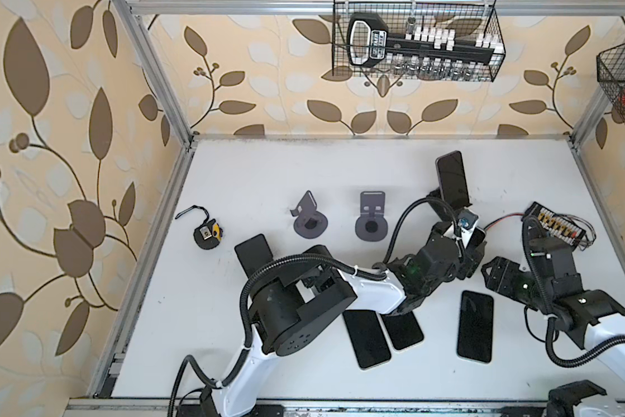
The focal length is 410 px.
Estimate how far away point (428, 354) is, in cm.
83.8
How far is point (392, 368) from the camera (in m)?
0.829
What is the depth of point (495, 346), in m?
0.849
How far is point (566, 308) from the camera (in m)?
0.601
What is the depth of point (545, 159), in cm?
119.7
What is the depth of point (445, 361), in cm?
83.0
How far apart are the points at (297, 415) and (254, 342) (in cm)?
30.3
